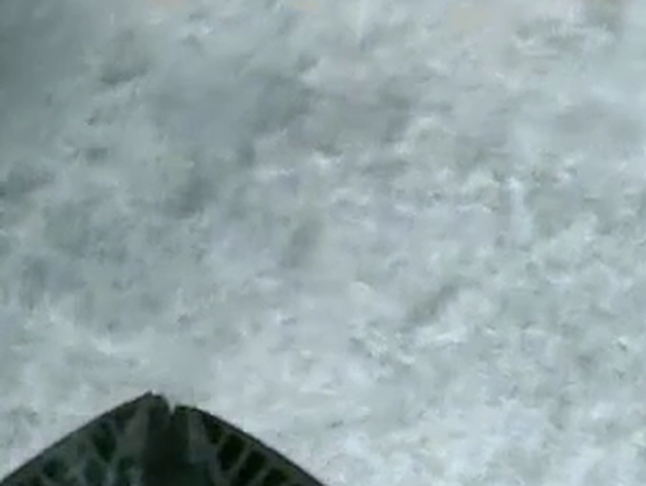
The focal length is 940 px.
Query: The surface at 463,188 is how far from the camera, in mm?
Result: 242mm
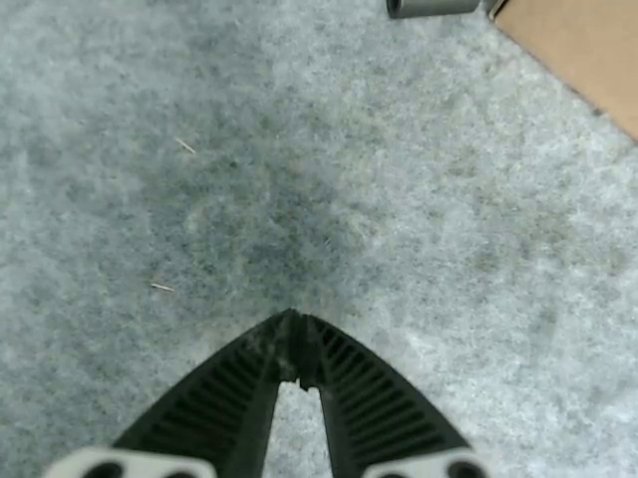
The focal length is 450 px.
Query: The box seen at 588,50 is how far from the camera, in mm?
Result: 169mm
